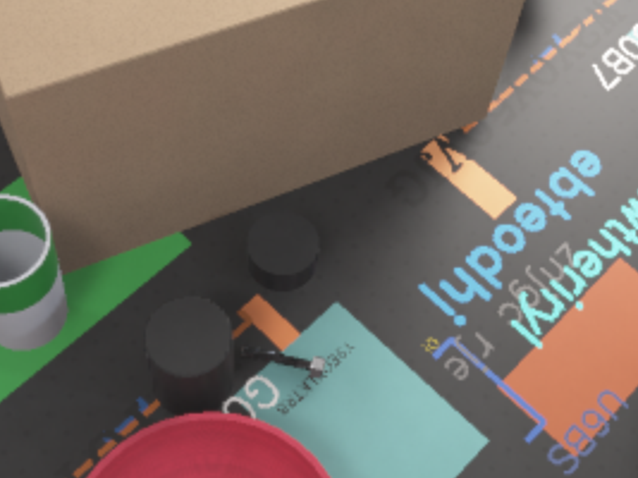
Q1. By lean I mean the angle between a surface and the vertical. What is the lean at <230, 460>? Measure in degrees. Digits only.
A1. 44

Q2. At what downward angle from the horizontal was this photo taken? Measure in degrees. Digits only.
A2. 63

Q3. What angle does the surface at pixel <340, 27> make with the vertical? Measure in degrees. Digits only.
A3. 0

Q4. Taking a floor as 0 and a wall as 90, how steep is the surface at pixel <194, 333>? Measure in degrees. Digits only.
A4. 0

